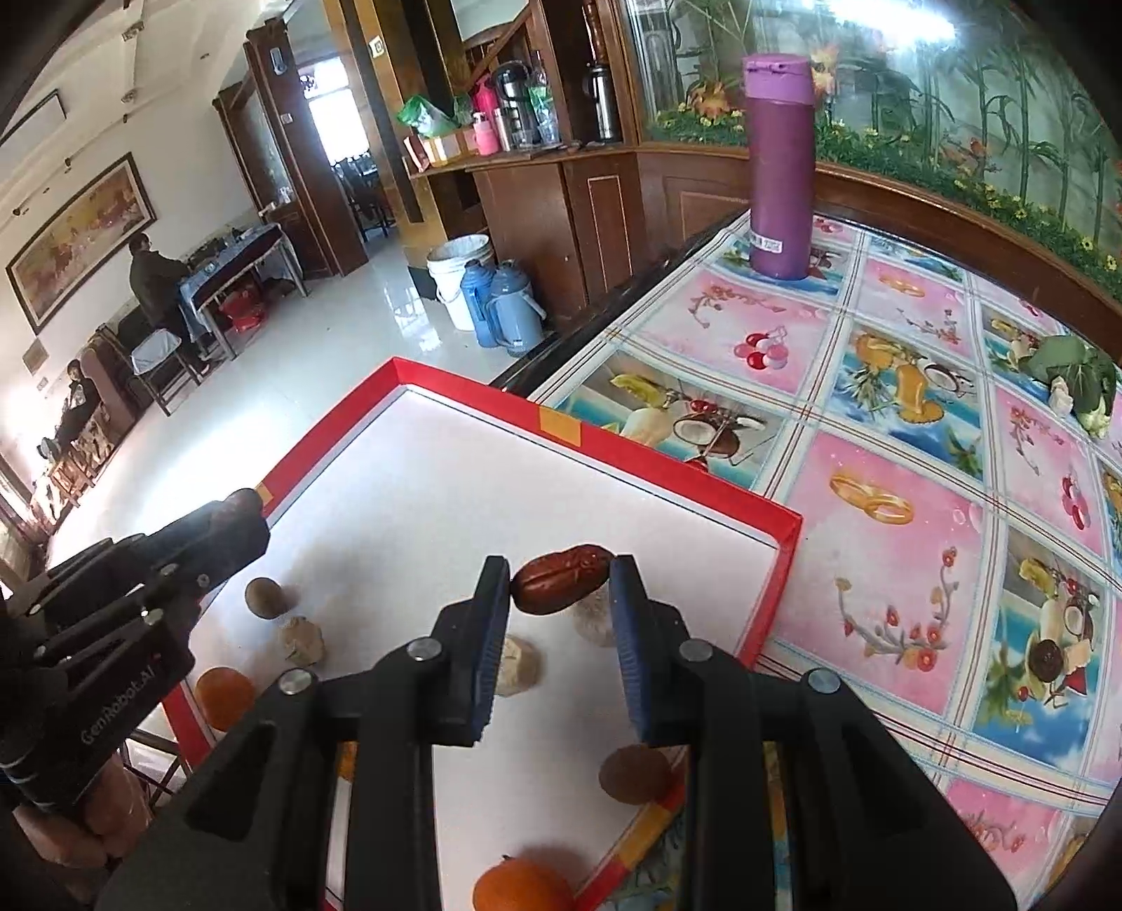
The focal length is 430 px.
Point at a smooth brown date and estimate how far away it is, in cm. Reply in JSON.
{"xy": [551, 583], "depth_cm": 11.4}
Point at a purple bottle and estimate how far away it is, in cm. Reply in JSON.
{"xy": [789, 153], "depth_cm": 25.2}
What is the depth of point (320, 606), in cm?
18.7
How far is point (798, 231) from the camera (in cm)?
30.4
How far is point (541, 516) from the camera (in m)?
0.207
